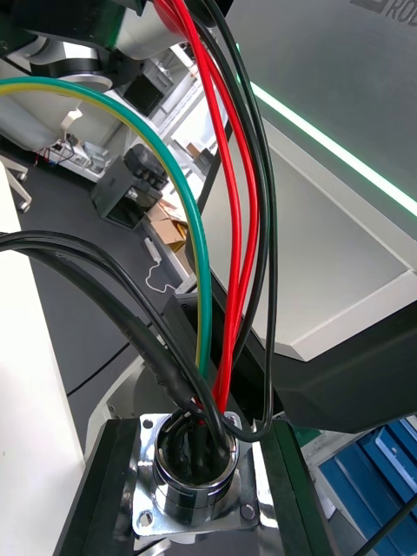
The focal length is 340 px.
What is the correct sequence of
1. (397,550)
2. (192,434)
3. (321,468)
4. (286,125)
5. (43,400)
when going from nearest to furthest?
(192,434) < (286,125) < (43,400) < (397,550) < (321,468)

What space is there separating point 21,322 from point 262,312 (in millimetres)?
476

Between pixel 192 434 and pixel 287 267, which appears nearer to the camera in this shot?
pixel 192 434

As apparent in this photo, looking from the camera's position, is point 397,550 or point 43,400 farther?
point 397,550

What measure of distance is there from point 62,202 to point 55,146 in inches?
20.67

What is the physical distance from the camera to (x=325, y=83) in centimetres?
15.5

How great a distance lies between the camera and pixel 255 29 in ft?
0.62

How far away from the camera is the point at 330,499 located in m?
1.64

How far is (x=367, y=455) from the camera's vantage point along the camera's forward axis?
1587 mm

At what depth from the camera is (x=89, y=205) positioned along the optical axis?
2.89 meters

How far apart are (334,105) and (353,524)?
1.98 metres

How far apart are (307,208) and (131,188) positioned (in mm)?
2924

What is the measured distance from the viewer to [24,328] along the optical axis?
1.751 feet

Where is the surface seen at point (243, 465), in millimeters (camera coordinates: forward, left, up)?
(97, -11, -54)

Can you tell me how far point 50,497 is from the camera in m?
0.39

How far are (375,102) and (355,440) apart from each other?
1.84 metres

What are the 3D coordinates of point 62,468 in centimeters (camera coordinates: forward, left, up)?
(41.7, 17.7, -23.8)

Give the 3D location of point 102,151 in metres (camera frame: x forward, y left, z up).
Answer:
(3.114, 0.941, 1.149)

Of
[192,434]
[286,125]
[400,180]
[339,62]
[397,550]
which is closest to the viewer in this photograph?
[192,434]

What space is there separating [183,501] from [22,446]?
0.41m

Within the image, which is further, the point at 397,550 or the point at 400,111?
the point at 397,550

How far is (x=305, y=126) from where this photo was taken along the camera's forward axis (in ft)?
0.53

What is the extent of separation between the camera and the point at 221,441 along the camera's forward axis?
0.09 metres
